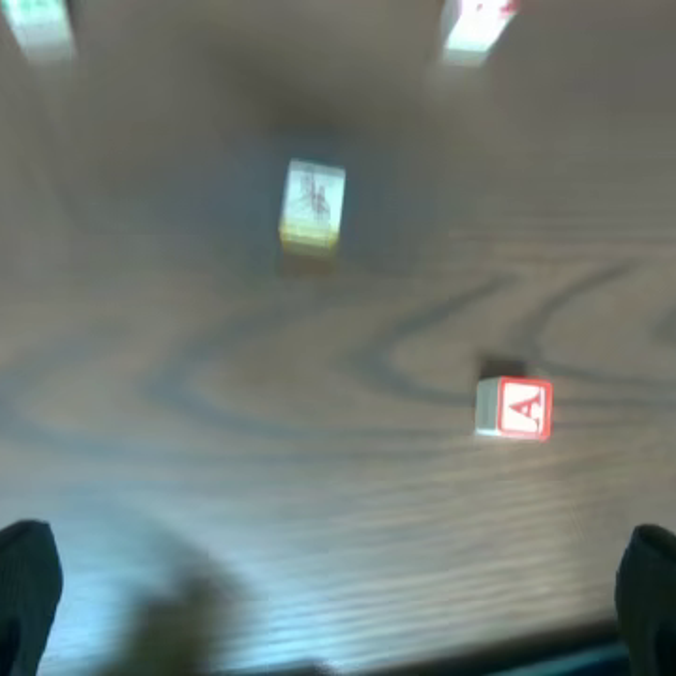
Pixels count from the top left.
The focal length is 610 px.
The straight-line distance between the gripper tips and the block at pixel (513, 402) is 24.2 cm.
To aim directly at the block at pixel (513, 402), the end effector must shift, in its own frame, down.
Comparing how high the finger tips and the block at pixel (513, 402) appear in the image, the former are lower.
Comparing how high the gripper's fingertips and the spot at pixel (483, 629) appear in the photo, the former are higher.
